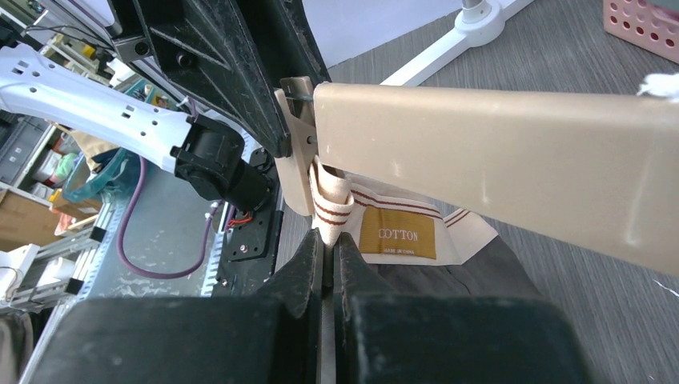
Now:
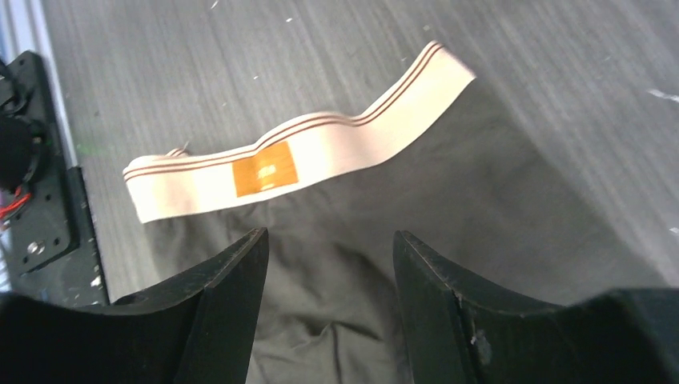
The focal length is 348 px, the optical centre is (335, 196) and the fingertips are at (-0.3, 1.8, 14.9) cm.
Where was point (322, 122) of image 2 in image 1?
[439, 216]
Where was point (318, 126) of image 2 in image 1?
[438, 218]
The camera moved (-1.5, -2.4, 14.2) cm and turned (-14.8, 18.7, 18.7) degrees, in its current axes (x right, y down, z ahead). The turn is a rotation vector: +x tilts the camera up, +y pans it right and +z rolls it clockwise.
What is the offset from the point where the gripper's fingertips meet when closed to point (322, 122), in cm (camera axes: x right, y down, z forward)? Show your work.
Same point in image 1: (439, 216)
Lens distortion: too large to triangulate
Depth ≈ 18.0 cm
Right of the camera = (x - centre x) × depth / focal length = (322 - 335) × 18.0 / 348 = -0.7 cm
Down from the camera = (y - centre y) × depth / focal length = (122 - 196) × 18.0 / 348 = -3.8 cm
Offset = (right, down, depth) - fingertips = (-0.7, -3.8, 18.0) - (-0.3, 1.8, 14.9) = (-0.4, -5.6, 3.1) cm
Between the fingers? no
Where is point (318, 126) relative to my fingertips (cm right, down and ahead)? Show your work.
Same point in image 1: (438, 218)
Lens distortion: too large to triangulate
Depth ≈ 18.0 cm
Right of the camera = (x - centre x) × depth / focal length = (318 - 335) × 18.0 / 348 = -0.9 cm
Down from the camera = (y - centre y) × depth / focal length = (126 - 196) × 18.0 / 348 = -3.6 cm
Offset = (right, down, depth) - fingertips = (-0.9, -3.6, 18.0) - (-0.3, 1.8, 14.9) = (-0.6, -5.4, 3.1) cm
Between the fingers? no
